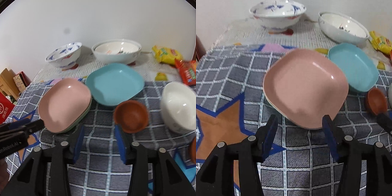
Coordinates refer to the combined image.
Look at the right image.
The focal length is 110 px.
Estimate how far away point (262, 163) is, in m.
0.14
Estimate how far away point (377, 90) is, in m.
0.22
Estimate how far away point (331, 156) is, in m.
0.16
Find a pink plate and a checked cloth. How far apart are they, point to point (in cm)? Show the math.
Pink plate: pixel (305, 87), depth ~ 21.1 cm
Checked cloth: pixel (231, 76), depth ~ 19.1 cm
Offset in the image plane ~ 15.4 cm
Depth offset = 21.1 - 19.1 = 2.0 cm
Straight-line distance = sqrt(offset in the image plane**2 + depth offset**2) = sqrt(15.4**2 + 2.0**2) = 15.5 cm
